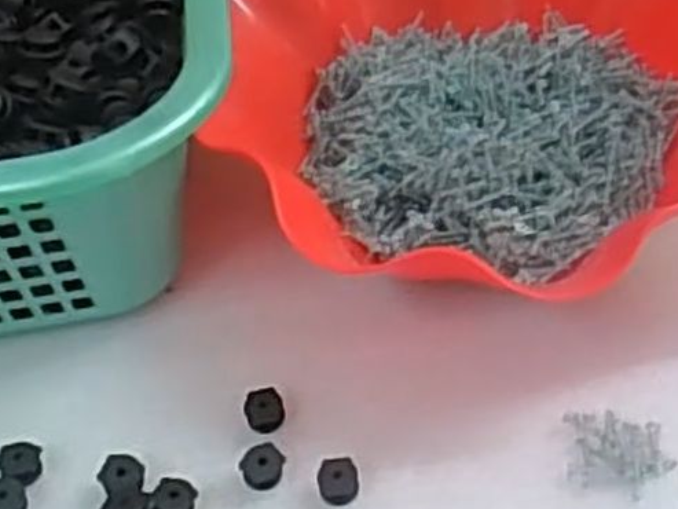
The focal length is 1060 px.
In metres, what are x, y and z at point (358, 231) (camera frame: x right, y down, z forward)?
(0.008, -0.009, 0.408)

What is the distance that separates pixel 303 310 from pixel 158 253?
0.194 ft

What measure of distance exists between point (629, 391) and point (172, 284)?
179 millimetres

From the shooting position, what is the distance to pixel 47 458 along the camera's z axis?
0.374 m

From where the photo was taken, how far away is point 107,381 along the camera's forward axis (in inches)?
15.56

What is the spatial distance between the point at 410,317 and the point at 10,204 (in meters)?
0.144

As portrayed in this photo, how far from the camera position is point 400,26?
488mm

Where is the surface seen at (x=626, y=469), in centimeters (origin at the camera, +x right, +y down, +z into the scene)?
(9.4, 7.1, 34.5)

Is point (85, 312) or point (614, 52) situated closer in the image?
point (85, 312)

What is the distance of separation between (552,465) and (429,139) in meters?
0.142

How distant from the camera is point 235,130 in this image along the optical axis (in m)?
0.435

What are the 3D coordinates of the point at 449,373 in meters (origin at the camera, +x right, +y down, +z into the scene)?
(0.039, 0.042, 0.378)

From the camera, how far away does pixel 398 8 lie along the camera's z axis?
49.0 cm

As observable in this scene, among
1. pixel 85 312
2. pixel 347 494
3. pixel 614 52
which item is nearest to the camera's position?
pixel 347 494

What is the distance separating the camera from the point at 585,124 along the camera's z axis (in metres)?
0.424

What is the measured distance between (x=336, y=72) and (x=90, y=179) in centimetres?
16.7

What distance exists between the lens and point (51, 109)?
0.371 meters

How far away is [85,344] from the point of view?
408mm

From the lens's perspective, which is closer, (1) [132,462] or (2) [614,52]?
(1) [132,462]

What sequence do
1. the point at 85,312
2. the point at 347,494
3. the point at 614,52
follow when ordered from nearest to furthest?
the point at 347,494
the point at 85,312
the point at 614,52

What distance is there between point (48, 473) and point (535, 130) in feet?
0.722

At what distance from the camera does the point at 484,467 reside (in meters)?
0.354
